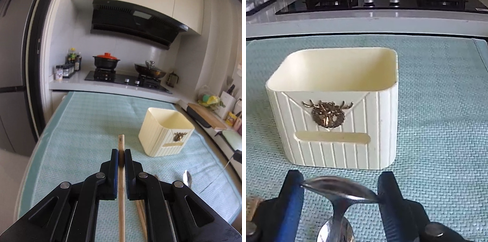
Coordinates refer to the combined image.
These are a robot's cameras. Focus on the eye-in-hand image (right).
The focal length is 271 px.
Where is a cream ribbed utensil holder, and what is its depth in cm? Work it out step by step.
Pixel: (339, 105)
Endpoints: (272, 108), (397, 108)
Size in pixels = 397 − 272 = 125 px
Real size ≈ 15.1 cm
Depth = focal length × real size / size in pixels = 271 × 15.1 / 125 = 32.7 cm
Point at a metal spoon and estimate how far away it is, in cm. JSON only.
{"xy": [339, 189], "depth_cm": 12.3}
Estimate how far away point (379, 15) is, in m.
0.773
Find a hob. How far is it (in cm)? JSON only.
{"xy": [383, 2], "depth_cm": 87.5}
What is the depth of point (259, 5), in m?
1.047
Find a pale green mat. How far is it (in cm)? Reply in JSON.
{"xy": [454, 118], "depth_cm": 43.0}
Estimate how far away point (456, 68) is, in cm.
57.5
